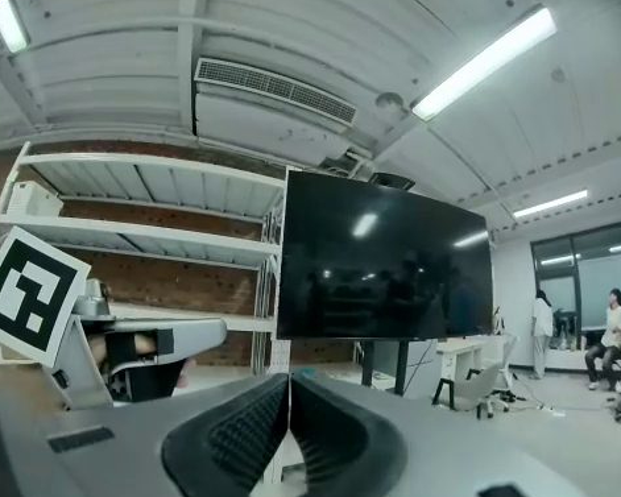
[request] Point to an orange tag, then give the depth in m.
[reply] There isn't an orange tag in this view.
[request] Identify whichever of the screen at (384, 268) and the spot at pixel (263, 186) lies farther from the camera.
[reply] Comparing the spot at pixel (263, 186) and the screen at (384, 268), the more distant object is the spot at pixel (263, 186).
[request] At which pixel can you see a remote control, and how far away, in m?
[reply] I can't tell, because I don't see any remote control.
